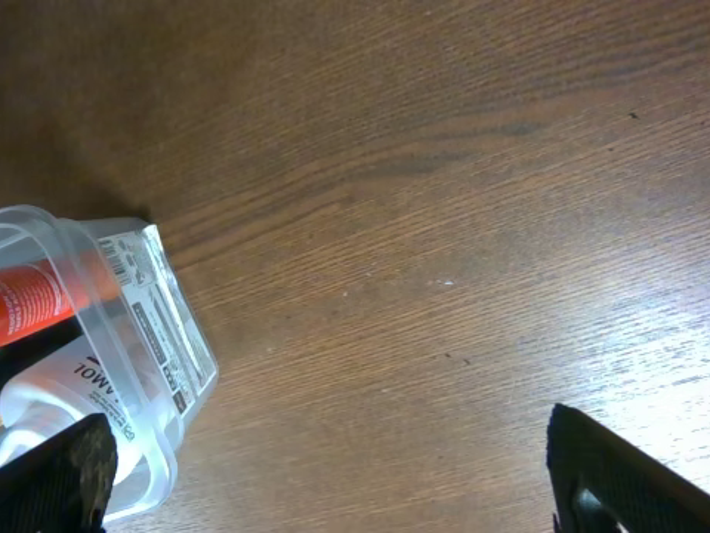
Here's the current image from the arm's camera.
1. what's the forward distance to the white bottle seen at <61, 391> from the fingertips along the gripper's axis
83 mm or so.
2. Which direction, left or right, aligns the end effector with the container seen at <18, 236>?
Looks like left.
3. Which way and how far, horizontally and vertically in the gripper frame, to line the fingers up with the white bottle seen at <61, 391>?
Shift 102 mm to the left and 56 mm down.
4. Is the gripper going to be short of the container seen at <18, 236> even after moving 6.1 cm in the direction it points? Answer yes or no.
Yes.
